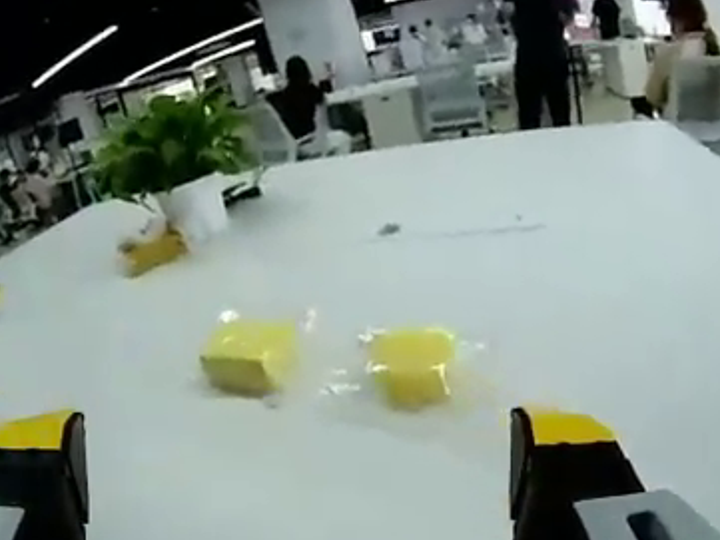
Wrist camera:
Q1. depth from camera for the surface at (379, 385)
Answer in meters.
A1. 0.388

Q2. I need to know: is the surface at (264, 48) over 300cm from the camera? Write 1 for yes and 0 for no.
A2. 1

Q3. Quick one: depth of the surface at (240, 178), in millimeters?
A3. 1170

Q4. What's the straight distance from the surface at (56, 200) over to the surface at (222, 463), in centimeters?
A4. 556.1

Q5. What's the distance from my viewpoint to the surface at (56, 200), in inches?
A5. 170.1

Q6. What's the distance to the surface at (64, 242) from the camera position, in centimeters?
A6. 122.7

